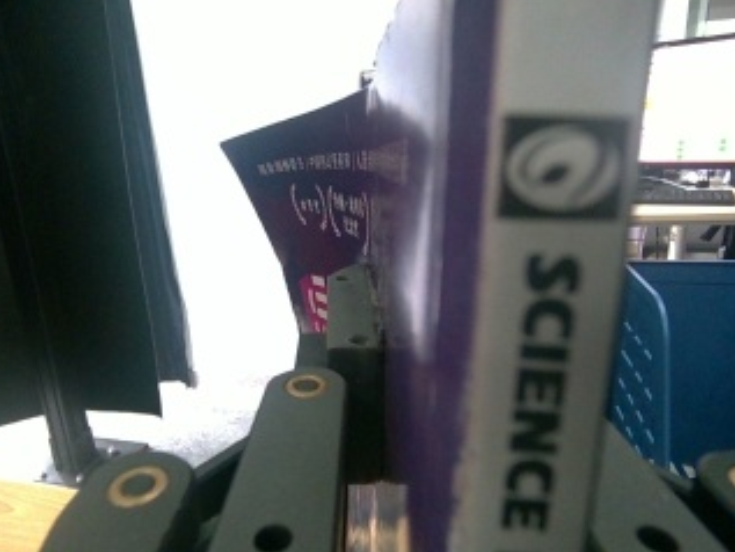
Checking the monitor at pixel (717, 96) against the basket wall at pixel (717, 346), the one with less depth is the basket wall.
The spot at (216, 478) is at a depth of 0.07 m.
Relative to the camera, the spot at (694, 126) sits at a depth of 1.59 m.
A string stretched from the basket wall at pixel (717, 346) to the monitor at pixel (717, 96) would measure 1.59 m.
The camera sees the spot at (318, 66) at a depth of 1.67 m.
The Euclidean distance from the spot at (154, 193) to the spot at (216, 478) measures 1.92 m.
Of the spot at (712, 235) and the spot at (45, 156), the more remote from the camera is the spot at (712, 235).
